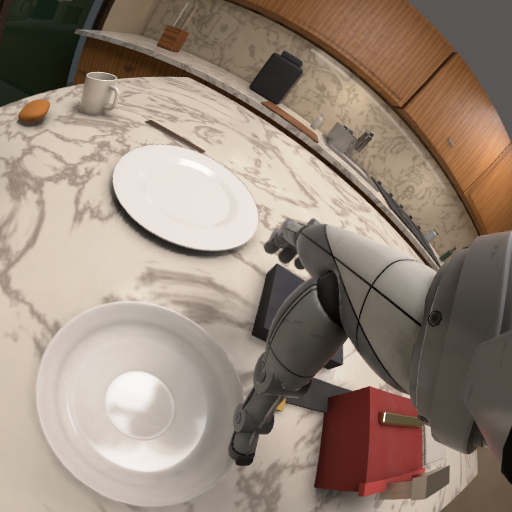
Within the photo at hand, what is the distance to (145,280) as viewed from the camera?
25.1 centimetres

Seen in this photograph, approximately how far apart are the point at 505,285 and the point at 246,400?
0.398ft

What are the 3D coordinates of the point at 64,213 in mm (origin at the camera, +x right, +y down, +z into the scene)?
(-255, -56, 226)

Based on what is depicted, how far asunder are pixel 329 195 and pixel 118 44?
6.096 ft

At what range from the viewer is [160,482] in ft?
0.365

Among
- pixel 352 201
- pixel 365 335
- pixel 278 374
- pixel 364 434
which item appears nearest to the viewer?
pixel 365 335

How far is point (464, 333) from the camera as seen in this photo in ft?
0.099

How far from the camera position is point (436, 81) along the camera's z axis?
118.8cm

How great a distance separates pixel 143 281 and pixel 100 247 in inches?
2.82

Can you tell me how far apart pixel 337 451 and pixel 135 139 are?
64.4 cm

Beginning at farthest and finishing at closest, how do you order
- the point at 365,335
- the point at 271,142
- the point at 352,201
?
the point at 352,201, the point at 271,142, the point at 365,335

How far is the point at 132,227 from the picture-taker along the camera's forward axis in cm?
28.2

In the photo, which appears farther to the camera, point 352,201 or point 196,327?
point 352,201

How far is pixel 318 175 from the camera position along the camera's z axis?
0.952 meters

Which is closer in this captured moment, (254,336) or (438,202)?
(254,336)

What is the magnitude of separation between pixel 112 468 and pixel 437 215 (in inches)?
129.51

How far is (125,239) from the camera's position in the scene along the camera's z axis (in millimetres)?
265

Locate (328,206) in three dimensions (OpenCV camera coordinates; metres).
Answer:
(0.254, -0.174, 0.763)

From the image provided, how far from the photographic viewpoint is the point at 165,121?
0.513 m

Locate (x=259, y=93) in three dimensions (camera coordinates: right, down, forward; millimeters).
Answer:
(27, -1275, 1483)

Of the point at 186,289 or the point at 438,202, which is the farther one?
the point at 438,202

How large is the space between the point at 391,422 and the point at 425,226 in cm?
301.5

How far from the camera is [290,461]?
19.8 cm
